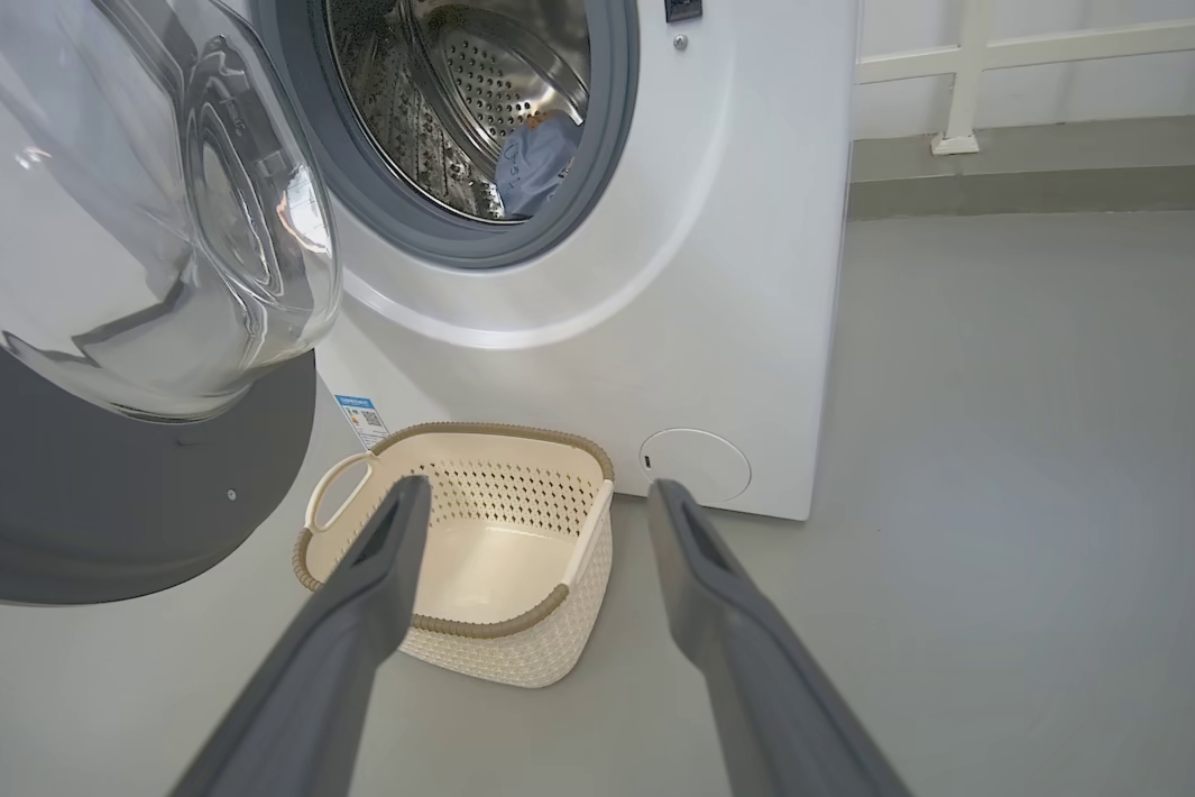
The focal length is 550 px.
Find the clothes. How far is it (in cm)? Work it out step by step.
Position in the image: (533, 157)
Edge pixels: (502, 203), (568, 116)
Apparent size = √((568 − 502)² + (203 − 116)²) = 109 px
Physical size ≈ 10.8 cm
Distance = focal length × physical size ÷ apparent size = 550 × 10.8 ÷ 109 = 54.5 cm
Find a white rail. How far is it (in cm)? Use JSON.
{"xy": [959, 69], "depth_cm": 77.5}
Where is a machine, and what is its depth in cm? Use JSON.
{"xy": [701, 280], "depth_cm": 39.4}
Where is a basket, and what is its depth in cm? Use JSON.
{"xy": [478, 629], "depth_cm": 36.5}
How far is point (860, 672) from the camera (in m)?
0.40
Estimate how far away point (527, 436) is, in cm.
54.2
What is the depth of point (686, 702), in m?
0.42
